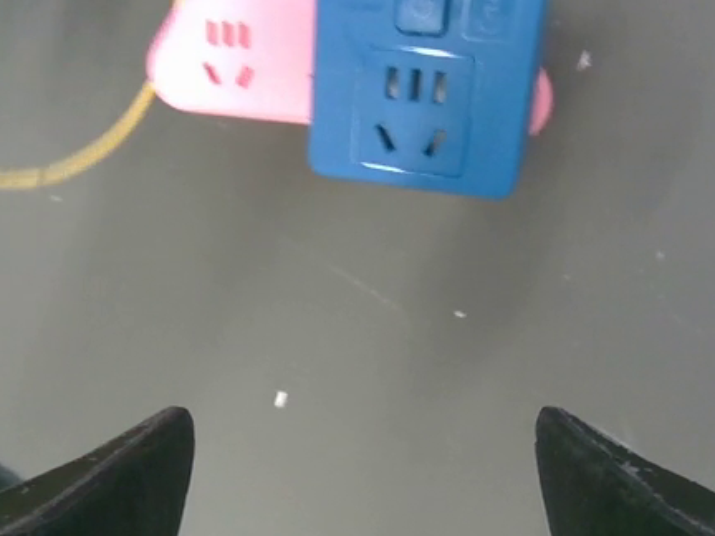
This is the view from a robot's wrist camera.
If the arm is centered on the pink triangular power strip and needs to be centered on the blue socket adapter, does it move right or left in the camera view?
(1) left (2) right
(2) right
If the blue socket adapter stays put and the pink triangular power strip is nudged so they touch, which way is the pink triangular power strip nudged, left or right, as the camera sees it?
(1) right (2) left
(1) right
